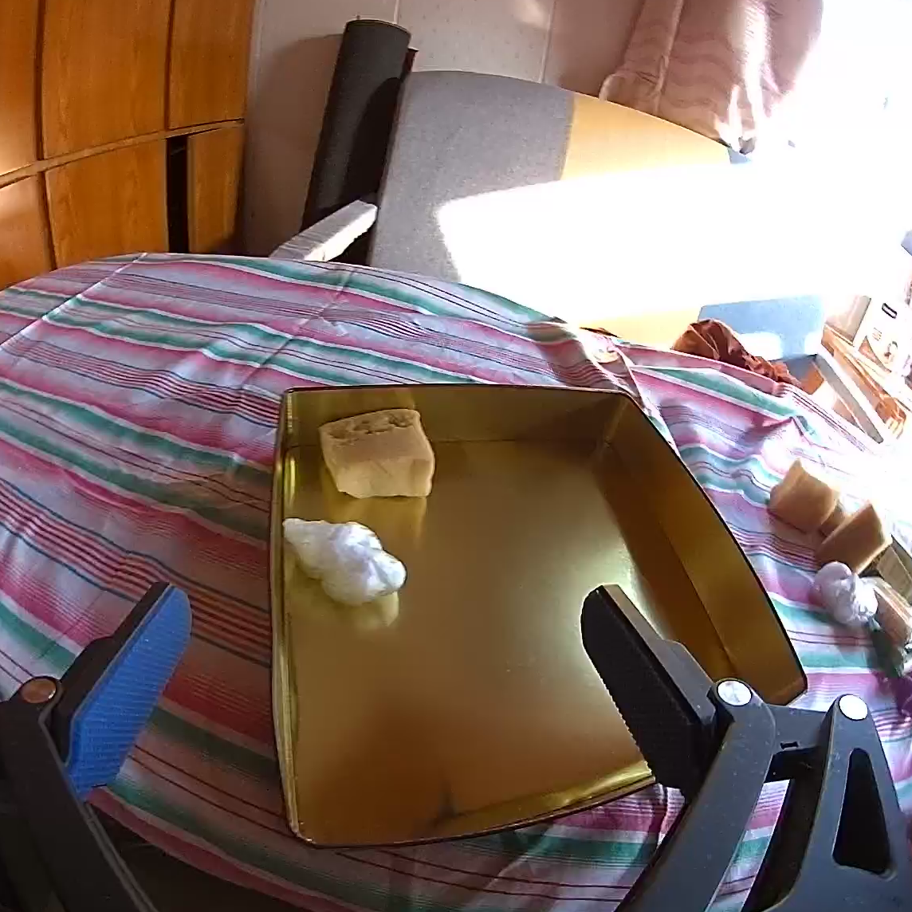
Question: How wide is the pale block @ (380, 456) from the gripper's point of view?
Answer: Close to 0.072 m.

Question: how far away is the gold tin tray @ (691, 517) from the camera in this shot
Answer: Around 0.293 m.

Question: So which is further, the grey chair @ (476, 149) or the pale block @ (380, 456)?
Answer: The grey chair, I'd say.

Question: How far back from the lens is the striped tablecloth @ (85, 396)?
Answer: The striped tablecloth @ (85, 396) sits about 0.381 m away.

